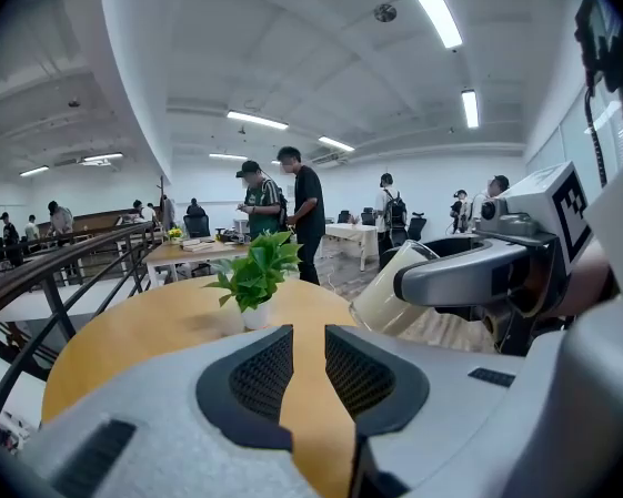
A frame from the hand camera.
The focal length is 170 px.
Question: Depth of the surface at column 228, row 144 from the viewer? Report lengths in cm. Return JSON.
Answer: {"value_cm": 477.5}

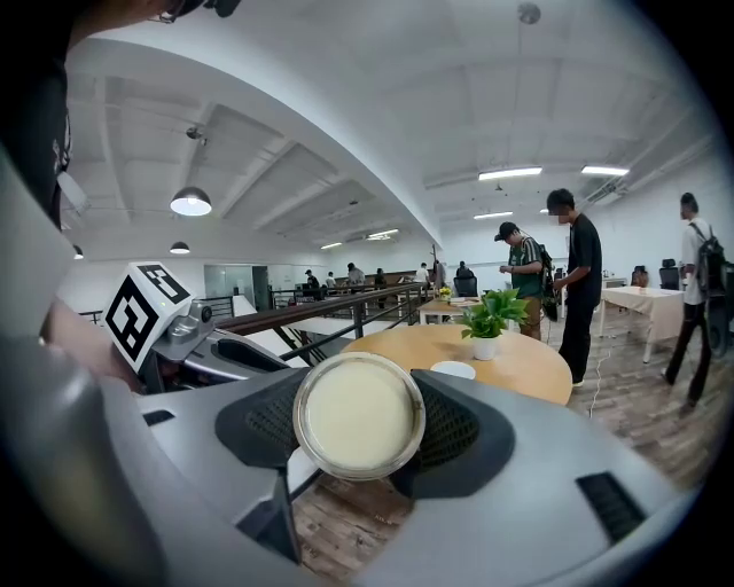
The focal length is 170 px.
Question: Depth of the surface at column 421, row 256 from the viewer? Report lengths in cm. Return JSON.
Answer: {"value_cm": 593.9}

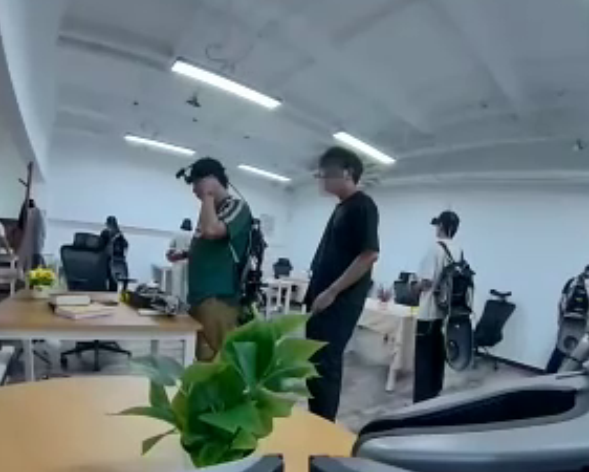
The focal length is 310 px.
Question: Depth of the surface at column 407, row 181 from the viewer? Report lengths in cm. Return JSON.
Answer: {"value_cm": 555.1}

